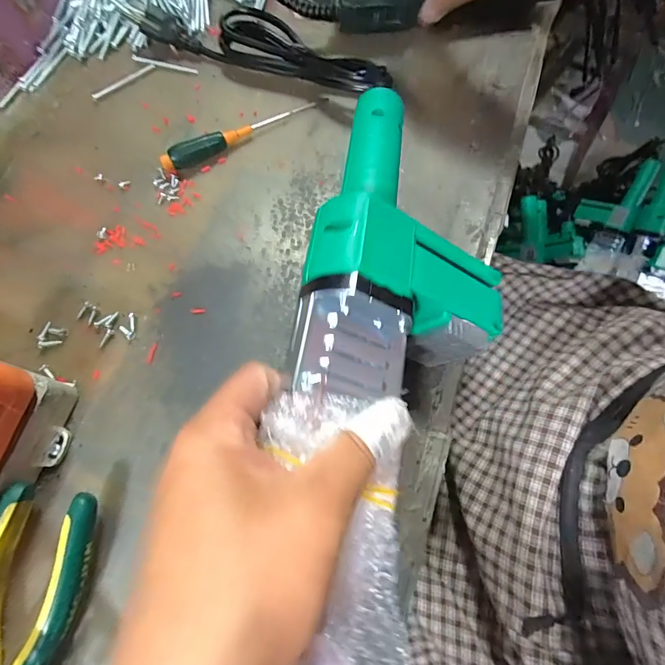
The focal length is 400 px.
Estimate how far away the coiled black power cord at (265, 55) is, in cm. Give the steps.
Opposite edges: (143, 15), (391, 76)
Actual size parallel to the image plane ~ 22.3 cm
Size in the image = sqrt((391 - 143)**2 + (76 - 15)**2) = 255 px
Distance from the camera = focal length * actual size / size in the image = 400 * 22.3 / 255 = 35.0 cm
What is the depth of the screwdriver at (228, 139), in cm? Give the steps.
Opposite edges: (161, 155), (314, 107)
Actual size parallel to the image plane ~ 13.3 cm
Size in the image = sqrt((314 - 161)**2 + (155 - 107)**2) = 160 px
Distance from the camera = focal length * actual size / size in the image = 400 * 13.3 / 160 = 33.2 cm
